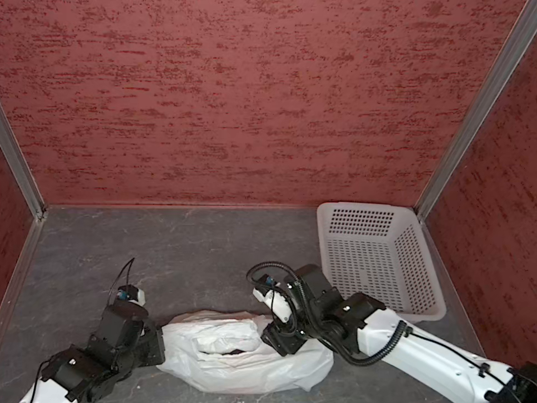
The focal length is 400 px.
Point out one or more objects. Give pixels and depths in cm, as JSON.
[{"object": "white perforated plastic basket", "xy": [385, 247], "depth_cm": 114.4}]
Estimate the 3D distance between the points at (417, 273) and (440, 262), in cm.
24.1
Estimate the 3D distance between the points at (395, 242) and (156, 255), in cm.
67.4
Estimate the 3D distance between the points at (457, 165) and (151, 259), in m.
0.892
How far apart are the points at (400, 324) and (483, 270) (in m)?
0.660
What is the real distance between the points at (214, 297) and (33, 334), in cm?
44.9
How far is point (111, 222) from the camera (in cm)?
120.6
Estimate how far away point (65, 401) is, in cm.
51.5
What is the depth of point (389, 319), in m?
0.570
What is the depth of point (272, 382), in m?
0.802
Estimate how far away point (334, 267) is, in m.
1.098
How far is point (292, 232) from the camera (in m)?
1.198
